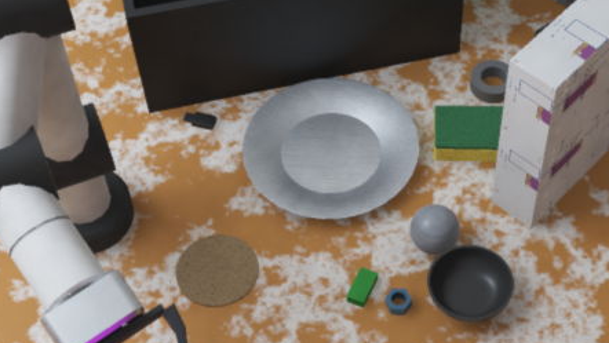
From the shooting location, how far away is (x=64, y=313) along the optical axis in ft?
3.330

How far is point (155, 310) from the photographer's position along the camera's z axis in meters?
1.035

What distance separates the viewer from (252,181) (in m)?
1.384

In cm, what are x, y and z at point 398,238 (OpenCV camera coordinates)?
(10.8, 7.7, 134.7)

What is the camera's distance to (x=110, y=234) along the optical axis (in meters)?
1.341

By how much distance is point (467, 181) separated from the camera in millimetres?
1390

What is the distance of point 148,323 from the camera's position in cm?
104.2

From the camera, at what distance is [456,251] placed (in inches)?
51.24

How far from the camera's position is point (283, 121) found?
1.445 meters

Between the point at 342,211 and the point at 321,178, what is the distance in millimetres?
62

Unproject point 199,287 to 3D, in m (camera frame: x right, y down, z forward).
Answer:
(-0.115, 0.127, 1.320)

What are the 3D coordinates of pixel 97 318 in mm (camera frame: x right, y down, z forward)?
(-174, 124, 1015)

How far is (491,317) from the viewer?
1.250 metres
